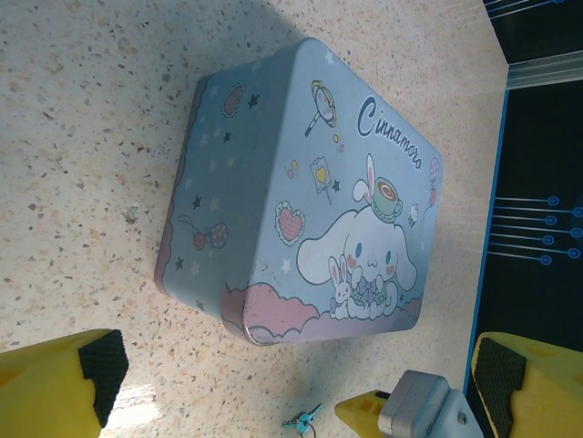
**How far is point 450,276 from me, looking through this camera (cm)?**
52.9 cm

**Is point 165,99 more than 8 cm from where the picture was taken?**
yes

**Based on this photo, what's the distance between point 140,301 and point 355,205 (cm)?**
11.9 cm

**How far is point 393,85 from where the picture was taken (cm)?**
35.3 cm

**Give me the range from the camera to point 379,133. (in cm)**
19.1 cm

**Estimate how far point 393,85 lies from point 379,133 in the physical scene. (in cm)**
19.2 cm

**closer one? point 355,205 / point 106,401**
point 106,401

**Can you tell if point 140,301 is more than 43 cm away from the camera?**
no

